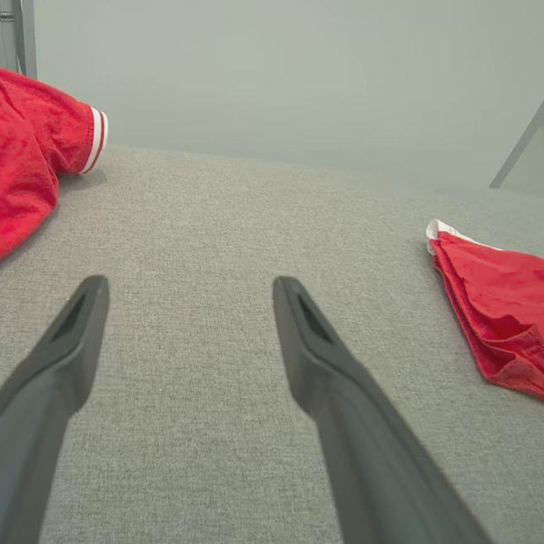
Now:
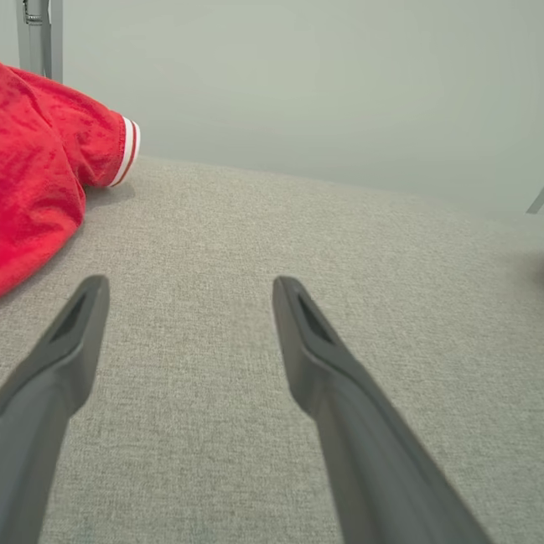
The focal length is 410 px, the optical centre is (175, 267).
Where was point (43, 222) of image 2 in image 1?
[19, 204]
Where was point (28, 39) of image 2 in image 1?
[1, 34]
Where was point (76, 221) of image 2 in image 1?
[51, 204]
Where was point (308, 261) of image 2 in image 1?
[265, 233]
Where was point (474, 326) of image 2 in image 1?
[412, 285]
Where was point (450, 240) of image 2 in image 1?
[399, 212]
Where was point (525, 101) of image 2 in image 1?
[481, 81]
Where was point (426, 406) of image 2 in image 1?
[362, 351]
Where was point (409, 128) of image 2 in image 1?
[372, 111]
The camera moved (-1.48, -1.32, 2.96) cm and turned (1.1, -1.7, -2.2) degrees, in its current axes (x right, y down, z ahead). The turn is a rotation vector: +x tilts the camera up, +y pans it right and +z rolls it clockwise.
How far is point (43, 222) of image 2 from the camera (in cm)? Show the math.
Match in image 1: (19, 204)
Lens distortion: small
With the camera's turn undone = (19, 204) rotated by (-1.1, 1.7, 2.2) degrees = (36, 207)
Disparity in y = 207 - 222 = -15 px
Pixels from centre = 207 - 267 = -60 px
Depth = (focal length * move down - pixels from centre * move ahead) / disparity = (410 * (-1.32) - (-60) * 2.96) / (-15) = (-541.2 - (-177.6)) / (-15) = -363.6 / (-15) = 24.2 cm
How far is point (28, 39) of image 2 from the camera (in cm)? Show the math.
Match in image 1: (1, 34)
Lens distortion: small
With the camera's turn undone = (1, 34) rotated by (-1.1, 1.7, 2.2) degrees = (26, 41)
Disparity in x = 26 - 28 = -2 px, too small to triangulate
Depth: about 61.1 cm
